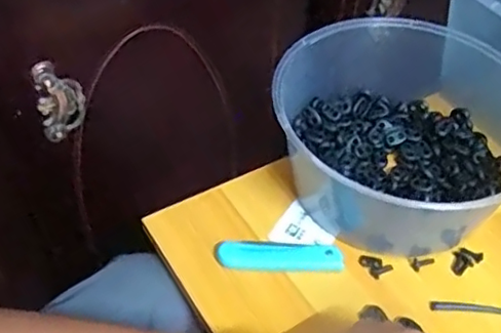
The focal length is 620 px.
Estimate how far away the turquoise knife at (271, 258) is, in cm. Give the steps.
Edge pixels: (214, 254), (343, 258)
True size across the line of sight ≈ 10.5 cm
Size in the image = √((343 − 214)² + (258 − 254)²) = 129 px
Depth = focal length × true size / size in the image = 620 × 10.5 / 129 = 50.5 cm
